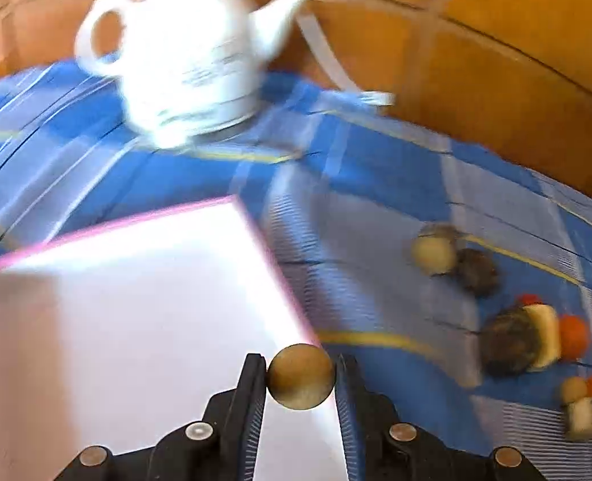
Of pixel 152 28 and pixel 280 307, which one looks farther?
pixel 152 28

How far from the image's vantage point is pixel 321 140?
14.50 inches

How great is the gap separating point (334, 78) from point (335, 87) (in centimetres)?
1.4

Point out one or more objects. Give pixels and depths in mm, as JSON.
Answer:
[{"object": "pink-rimmed tray", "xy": [118, 331], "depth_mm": 187}]

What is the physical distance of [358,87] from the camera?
0.468 metres

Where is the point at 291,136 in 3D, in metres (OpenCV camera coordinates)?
(-0.005, -0.114, 0.375)

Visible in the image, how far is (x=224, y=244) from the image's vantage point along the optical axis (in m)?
0.242

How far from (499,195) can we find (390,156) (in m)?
0.146

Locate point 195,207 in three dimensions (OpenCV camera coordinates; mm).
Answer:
(-67, -23, 229)

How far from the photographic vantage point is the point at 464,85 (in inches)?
16.78

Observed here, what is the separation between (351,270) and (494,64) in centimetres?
39.8

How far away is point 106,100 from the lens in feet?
1.255

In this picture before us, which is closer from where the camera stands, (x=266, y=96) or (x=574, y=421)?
(x=574, y=421)

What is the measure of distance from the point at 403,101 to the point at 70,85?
0.519 metres

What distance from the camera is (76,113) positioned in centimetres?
35.1

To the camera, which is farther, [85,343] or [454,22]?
[454,22]

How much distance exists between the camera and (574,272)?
30.6 centimetres

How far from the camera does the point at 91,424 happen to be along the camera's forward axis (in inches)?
5.73
